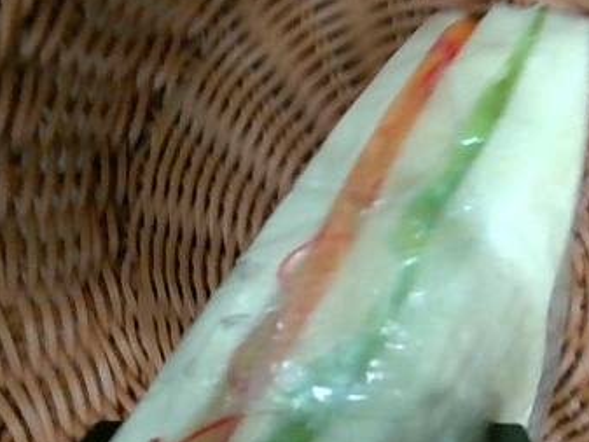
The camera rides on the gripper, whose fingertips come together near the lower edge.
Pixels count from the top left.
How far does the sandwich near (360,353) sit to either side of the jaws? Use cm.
1.1 to the right
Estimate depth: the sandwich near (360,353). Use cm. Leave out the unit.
13.3
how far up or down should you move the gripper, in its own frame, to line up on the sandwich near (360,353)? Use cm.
3.1 up
